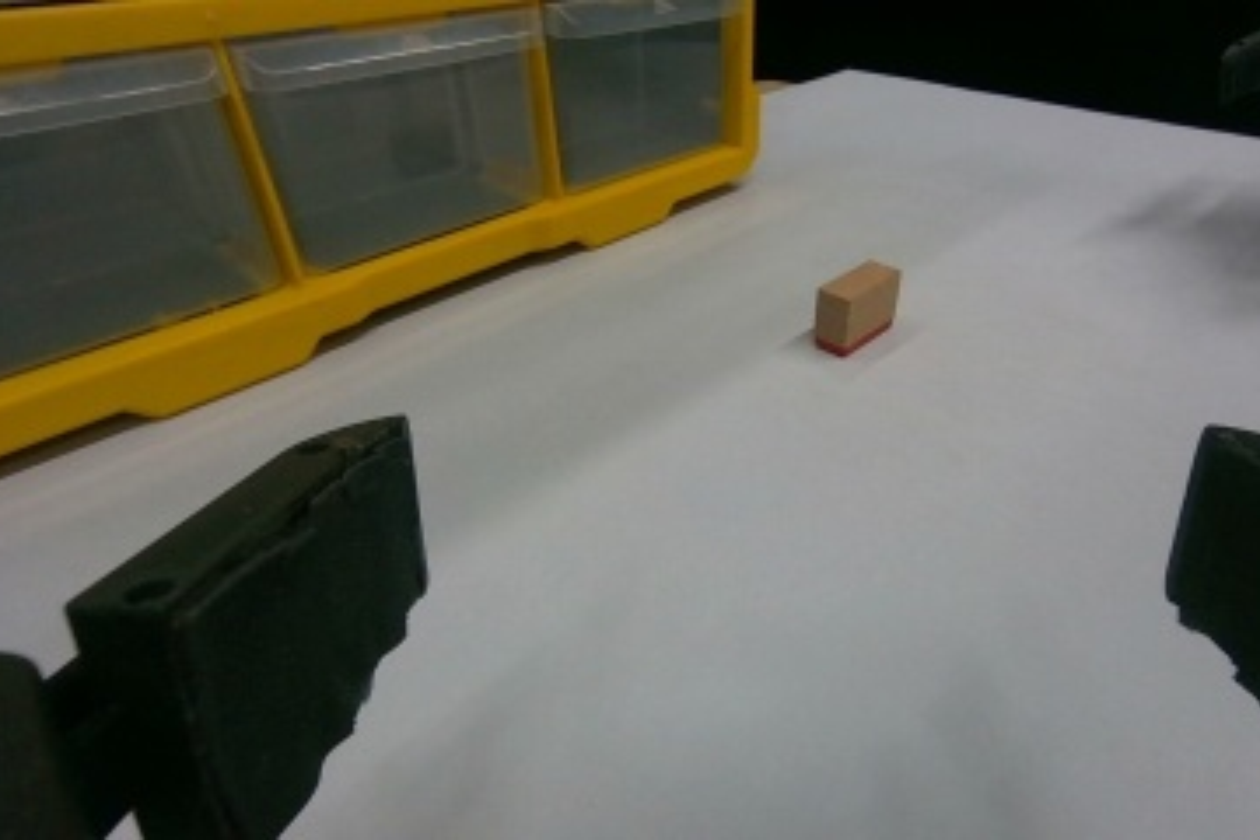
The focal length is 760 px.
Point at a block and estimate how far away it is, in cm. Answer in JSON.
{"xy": [859, 306], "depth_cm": 28.2}
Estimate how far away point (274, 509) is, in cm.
7.0
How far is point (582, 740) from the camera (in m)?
0.16
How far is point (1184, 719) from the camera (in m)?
0.17
